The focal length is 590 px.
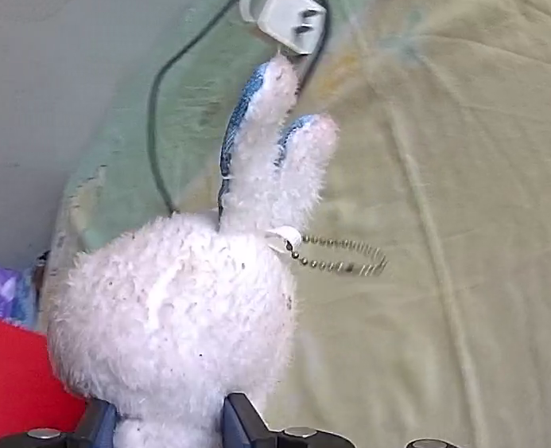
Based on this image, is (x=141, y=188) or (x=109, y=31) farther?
(x=109, y=31)

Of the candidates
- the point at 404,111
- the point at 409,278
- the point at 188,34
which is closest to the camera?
the point at 409,278

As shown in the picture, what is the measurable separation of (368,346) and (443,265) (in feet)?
0.15

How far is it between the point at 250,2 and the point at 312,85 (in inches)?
6.86

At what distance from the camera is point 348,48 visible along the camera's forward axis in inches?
13.36

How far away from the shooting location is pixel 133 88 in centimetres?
69.1

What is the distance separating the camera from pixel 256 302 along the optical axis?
0.456ft

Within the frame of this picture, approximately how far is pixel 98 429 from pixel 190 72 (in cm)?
47.9

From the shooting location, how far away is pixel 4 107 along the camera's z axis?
722 millimetres

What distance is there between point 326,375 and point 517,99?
5.60 inches

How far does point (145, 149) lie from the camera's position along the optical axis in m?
0.57

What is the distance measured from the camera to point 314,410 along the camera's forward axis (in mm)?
252

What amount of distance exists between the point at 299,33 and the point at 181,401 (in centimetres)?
29.4

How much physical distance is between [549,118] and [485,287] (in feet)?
0.22

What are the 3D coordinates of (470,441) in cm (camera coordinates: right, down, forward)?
(6.8, 7.1, 18.4)

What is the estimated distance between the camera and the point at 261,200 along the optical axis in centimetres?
14.7

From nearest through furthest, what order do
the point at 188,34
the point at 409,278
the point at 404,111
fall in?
the point at 409,278, the point at 404,111, the point at 188,34

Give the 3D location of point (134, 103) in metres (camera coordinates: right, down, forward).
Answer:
(-0.161, -0.142, 0.670)

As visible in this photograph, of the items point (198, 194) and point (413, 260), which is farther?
point (198, 194)

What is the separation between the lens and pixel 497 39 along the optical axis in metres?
0.24

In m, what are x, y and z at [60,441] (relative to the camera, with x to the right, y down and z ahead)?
(-0.038, 0.039, 0.096)

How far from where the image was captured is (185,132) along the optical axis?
1.654 feet
